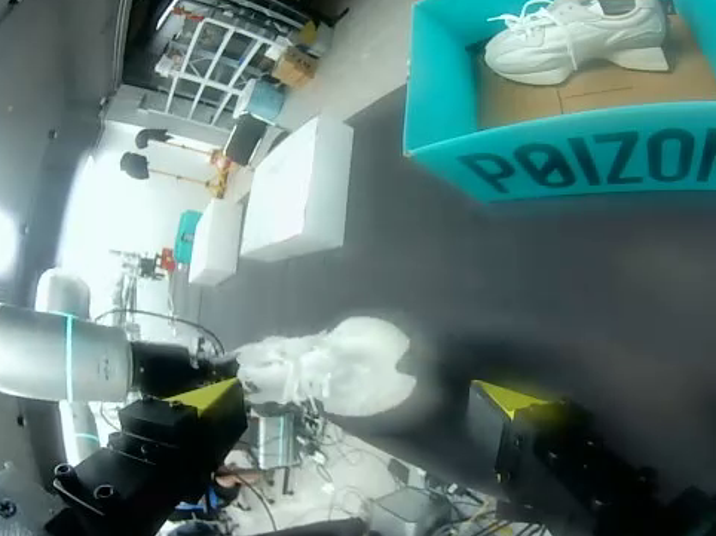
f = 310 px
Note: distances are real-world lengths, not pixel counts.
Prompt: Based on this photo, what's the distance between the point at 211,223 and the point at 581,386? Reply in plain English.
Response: 1296 mm or so.

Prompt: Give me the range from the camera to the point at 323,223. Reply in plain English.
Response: 623 mm or so.

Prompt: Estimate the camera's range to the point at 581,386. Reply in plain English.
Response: The camera is 264 mm from the point at 581,386.

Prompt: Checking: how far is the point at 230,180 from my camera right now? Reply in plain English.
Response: I'd estimate 4390 mm.

